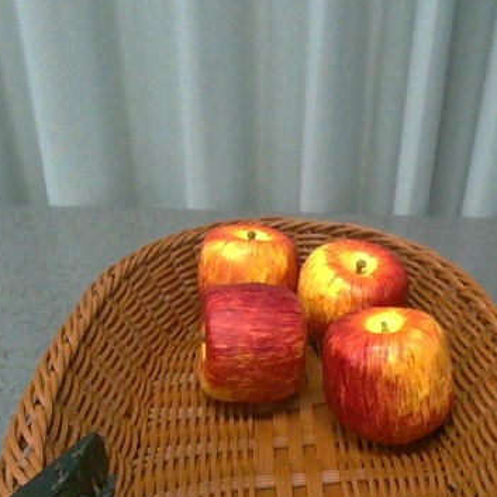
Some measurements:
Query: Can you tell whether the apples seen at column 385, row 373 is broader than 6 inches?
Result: No
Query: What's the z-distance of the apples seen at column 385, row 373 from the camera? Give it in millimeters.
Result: ~262 millimeters
